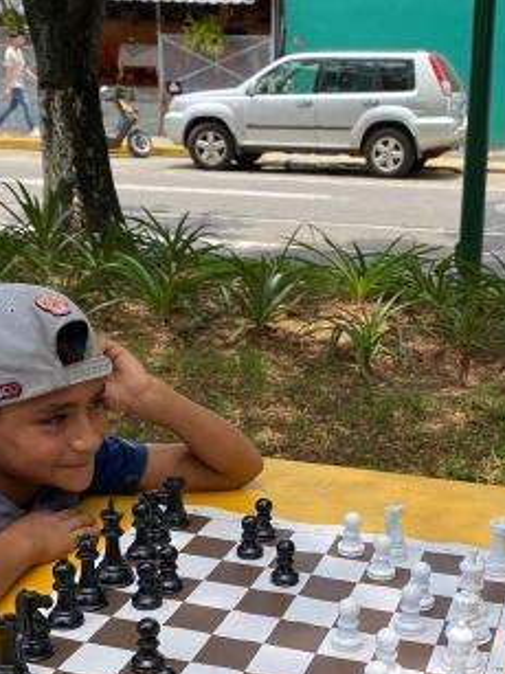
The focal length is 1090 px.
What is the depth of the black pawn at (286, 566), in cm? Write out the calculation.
Opposite edges: (285, 539), (285, 587)
Physical size: about 9.4 cm
Apparent size = 587 - 539 = 48 px
Distance = focal length * physical size / apparent size = 1090 * 9.4 / 48 = 213.5 cm
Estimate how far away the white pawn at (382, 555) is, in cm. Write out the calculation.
Opposite edges: (385, 535), (373, 581)
Physical size: about 9.7 cm
Apparent size = sqrt((385 - 373)^2 + (581 - 535)^2) = 48 px
Distance = focal length * physical size / apparent size = 1090 * 9.7 / 48 = 220.3 cm
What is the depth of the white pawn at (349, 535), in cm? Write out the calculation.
Opposite edges: (357, 512), (343, 556)
Physical size: about 9.8 cm
Apparent size = sqrt((357 - 343)^2 + (556 - 512)^2) = 46 px
Distance = focal length * physical size / apparent size = 1090 * 9.8 / 46 = 232.2 cm
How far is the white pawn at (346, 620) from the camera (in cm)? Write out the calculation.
Opposite edges: (346, 597), (352, 651)
Physical size: about 9.4 cm
Apparent size = sqrt((352 - 346)^2 + (651 - 597)^2) = 54 px
Distance = focal length * physical size / apparent size = 1090 * 9.4 / 54 = 189.7 cm
